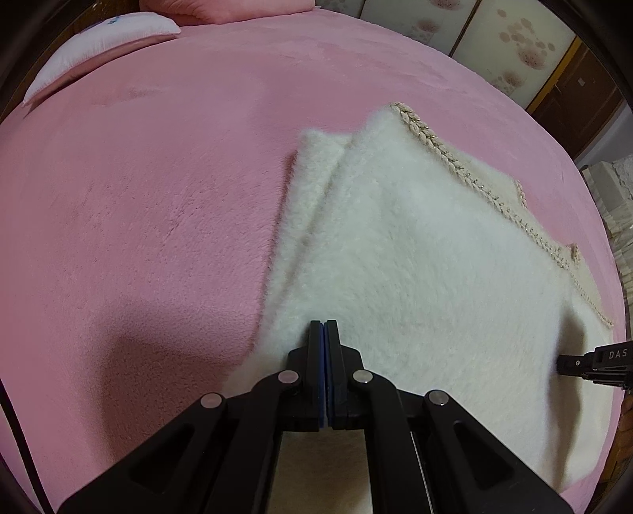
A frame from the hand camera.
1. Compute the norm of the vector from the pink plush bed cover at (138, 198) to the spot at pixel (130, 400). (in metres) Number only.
0.124
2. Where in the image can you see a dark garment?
not in view
